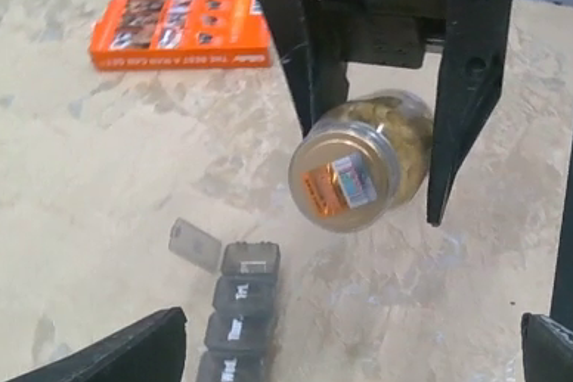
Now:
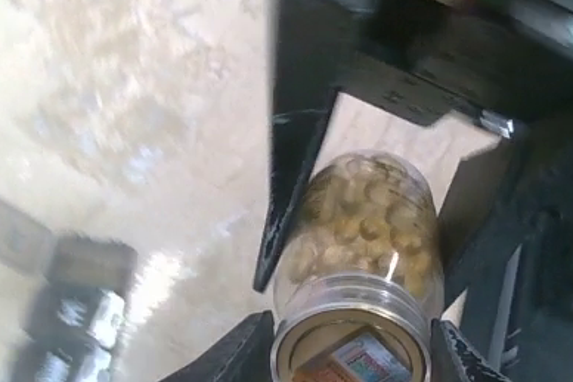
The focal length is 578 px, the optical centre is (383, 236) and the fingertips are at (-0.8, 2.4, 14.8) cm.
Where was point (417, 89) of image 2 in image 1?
[381, 26]
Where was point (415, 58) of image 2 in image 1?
out of view
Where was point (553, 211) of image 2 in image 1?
[480, 61]
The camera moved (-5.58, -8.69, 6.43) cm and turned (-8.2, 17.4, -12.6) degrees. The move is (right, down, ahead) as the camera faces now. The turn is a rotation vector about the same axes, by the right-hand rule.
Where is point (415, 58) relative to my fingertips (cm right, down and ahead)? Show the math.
In image 1: out of view, so can't triangulate
Estimated depth ≈ 16.3 cm
Right of the camera = (x − centre x) × depth / focal length = (415 − 383) × 16.3 / 578 = 0.9 cm
Down from the camera = (y − centre y) × depth / focal length = (58 − 236) × 16.3 / 578 = -5.0 cm
Offset = (right, down, depth) − fingertips = (0.9, -5.0, 16.3) − (-0.8, 2.4, 14.8) = (1.7, -7.4, 1.5) cm
Between the fingers? no
